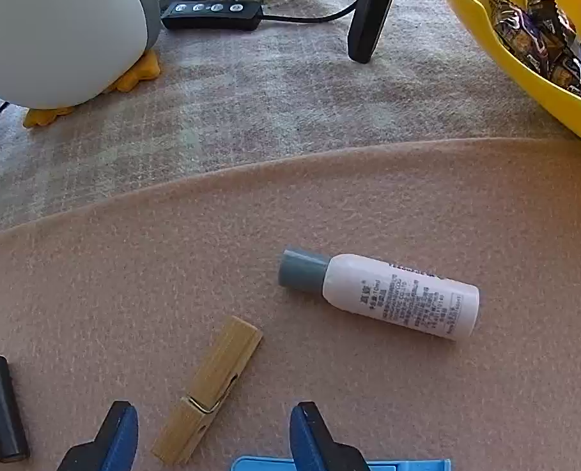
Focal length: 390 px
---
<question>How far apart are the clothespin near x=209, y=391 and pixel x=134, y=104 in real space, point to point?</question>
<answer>About 18 cm.</answer>
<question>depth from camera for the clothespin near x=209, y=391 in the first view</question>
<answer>Roughly 13 cm.</answer>
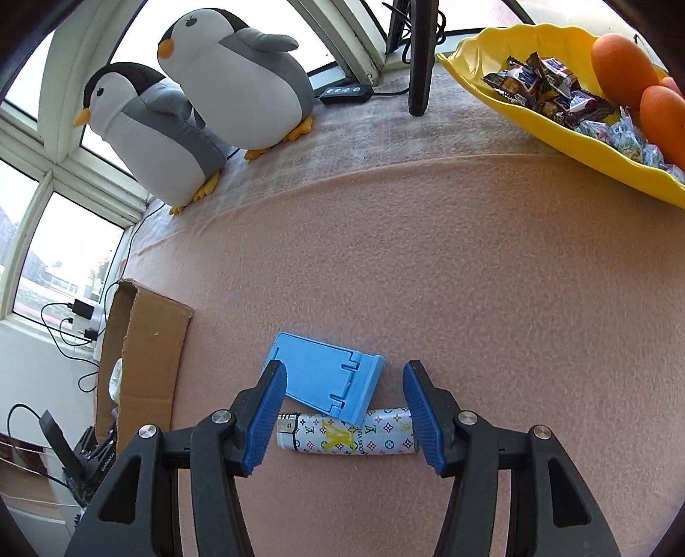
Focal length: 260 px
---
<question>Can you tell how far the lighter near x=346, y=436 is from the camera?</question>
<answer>12 cm, roughly.</answer>
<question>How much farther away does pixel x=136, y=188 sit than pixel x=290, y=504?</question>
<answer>40 cm more distance.</answer>
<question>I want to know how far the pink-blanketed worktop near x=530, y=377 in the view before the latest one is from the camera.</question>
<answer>Roughly 13 cm.</answer>
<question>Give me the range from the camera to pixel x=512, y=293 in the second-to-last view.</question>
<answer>It's roughly 14 cm from the lens.</answer>
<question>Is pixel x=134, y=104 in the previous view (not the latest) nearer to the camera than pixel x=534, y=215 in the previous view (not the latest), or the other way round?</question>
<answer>Pixel x=534, y=215 in the previous view (not the latest) is closer.</answer>
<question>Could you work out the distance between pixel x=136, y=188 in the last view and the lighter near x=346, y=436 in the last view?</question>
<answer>I get 81 cm.</answer>
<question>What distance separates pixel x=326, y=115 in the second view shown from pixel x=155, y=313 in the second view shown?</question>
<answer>About 27 cm apart.</answer>
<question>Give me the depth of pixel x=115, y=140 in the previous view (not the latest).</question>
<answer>Roughly 21 cm.</answer>
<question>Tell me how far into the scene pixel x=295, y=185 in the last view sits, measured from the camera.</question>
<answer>Around 22 cm.</answer>
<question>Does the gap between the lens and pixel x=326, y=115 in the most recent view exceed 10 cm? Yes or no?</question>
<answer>Yes.</answer>
